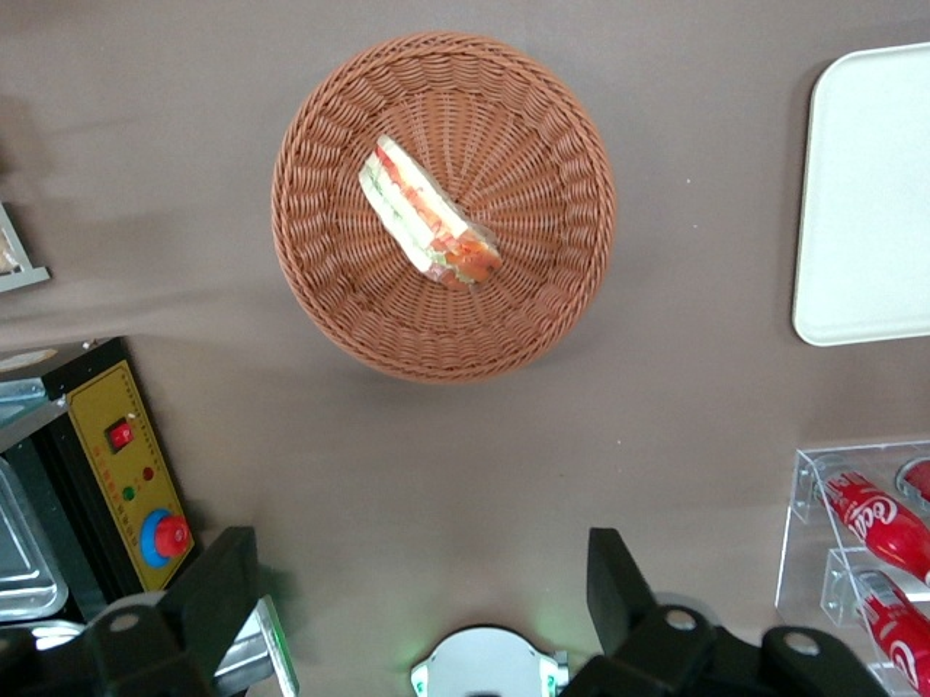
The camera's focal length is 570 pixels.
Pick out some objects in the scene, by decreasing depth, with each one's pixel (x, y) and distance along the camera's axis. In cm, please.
1. clear acrylic organizer: [815, 588], 67.4 cm
2. white tray: [863, 273], 54.4 cm
3. red soda bottle: [890, 529], 51.2 cm
4. red soda bottle: [901, 630], 50.9 cm
5. brown wicker basket: [523, 159], 49.9 cm
6. wrapped sandwich: [449, 249], 41.6 cm

